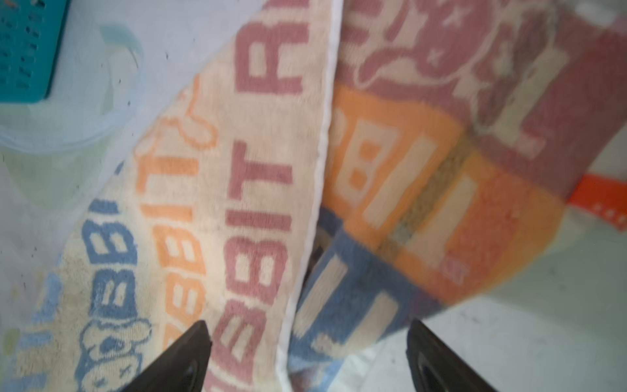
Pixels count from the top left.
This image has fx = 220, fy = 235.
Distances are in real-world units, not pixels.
Between point <526, 375> and point <323, 197>, the distance is 0.130 m.
As for point <323, 185> and point <197, 271>, the farther away is point <197, 271>.
Point <325, 253> sits 0.114 m from the camera.
